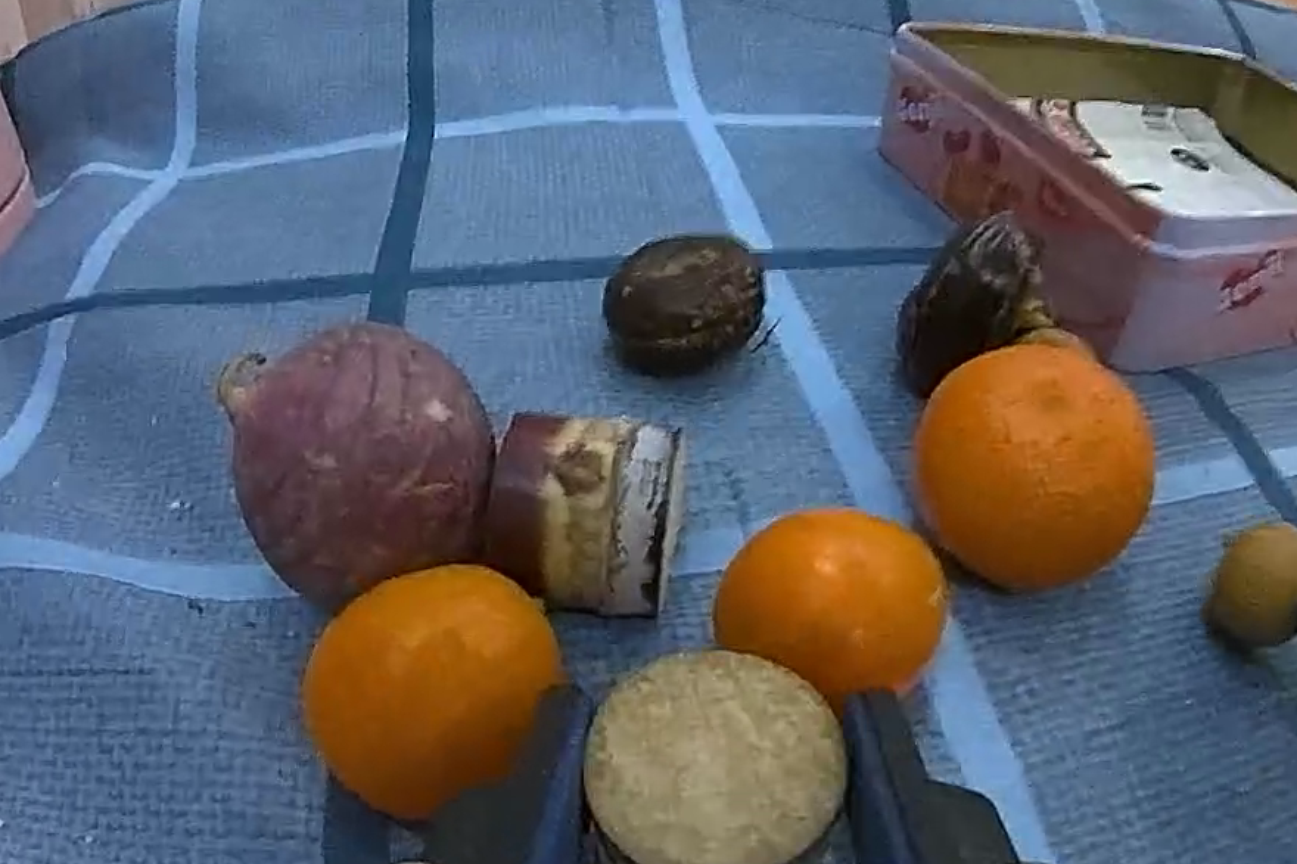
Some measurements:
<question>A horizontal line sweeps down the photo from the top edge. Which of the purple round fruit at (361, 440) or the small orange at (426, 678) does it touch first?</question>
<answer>The purple round fruit.</answer>
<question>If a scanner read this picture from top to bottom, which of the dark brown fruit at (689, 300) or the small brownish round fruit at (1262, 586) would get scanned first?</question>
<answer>The dark brown fruit.</answer>
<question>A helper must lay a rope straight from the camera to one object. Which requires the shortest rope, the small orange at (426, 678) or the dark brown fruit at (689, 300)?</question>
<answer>The small orange.</answer>
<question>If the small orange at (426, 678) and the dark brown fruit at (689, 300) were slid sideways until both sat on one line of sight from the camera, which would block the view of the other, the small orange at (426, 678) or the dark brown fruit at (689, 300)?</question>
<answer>The small orange.</answer>
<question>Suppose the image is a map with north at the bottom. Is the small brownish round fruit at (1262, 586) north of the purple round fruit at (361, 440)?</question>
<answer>Yes.</answer>
